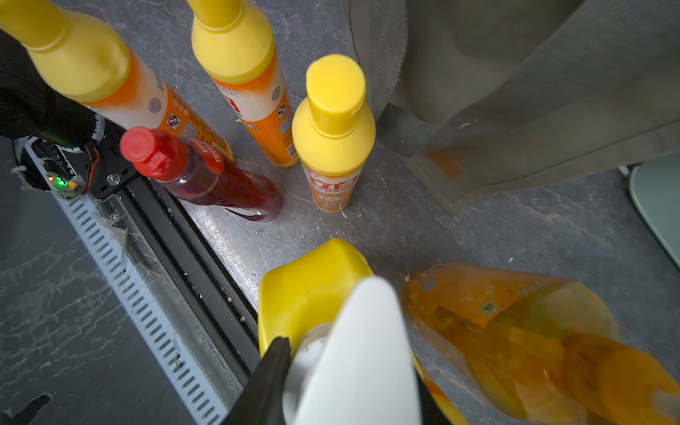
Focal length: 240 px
**Question:** Is the big yellow bottle at 305,291 or is the amber orange-pump bottle at 515,331 the farther one from the camera?
**Answer:** amber orange-pump bottle

**Question:** How much larger is the depth of the spot at pixel 125,380 than that of the spot at pixel 285,138, in inches? Digits only.
**Answer:** 1.8

**Question:** Report the depth difference of the spot at pixel 306,31 with respect to the squat red bottle at 206,173. Report lengths in inches. Digits only.
**Answer:** 8.0

**Question:** Compared to the spot at pixel 152,394, how much farther from the lens is the spot at pixel 122,20, in inches? Digits only.
**Answer:** 2.8

